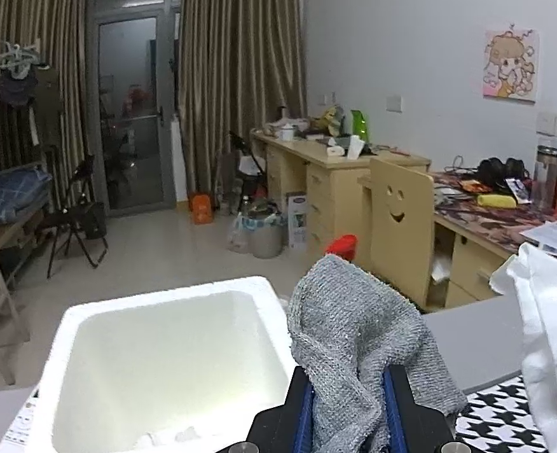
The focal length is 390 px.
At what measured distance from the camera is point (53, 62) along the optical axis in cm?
297.2

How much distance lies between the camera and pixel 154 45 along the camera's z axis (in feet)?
11.212

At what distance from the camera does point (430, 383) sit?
0.123m

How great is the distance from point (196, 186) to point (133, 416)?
11.438 feet

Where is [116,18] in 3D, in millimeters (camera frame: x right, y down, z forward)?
(-1657, -2055, 3228)

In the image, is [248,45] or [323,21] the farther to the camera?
[248,45]

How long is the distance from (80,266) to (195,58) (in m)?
2.073

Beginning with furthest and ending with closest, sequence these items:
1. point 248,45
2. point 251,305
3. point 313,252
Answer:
point 248,45 > point 313,252 > point 251,305

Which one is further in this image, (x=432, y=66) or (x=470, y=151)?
(x=432, y=66)

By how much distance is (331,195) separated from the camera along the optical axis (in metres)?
1.849

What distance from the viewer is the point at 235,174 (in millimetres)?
3325

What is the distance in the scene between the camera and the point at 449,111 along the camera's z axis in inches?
68.52

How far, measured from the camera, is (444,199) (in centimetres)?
112.4

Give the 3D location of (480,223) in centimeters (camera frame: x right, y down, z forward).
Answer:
(52.9, -1.8, 93.8)

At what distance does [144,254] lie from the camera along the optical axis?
2809 mm

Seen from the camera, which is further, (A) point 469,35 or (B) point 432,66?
(B) point 432,66

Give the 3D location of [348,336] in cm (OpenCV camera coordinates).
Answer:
(2.1, 3.3, 11.4)

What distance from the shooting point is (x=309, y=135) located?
113.10 inches

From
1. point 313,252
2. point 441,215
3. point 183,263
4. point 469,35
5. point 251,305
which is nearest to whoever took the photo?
point 251,305

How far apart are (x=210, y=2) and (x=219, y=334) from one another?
12.254 ft

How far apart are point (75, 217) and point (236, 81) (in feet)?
6.224

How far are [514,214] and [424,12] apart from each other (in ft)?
4.547

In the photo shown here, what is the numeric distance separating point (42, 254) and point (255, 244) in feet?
6.381
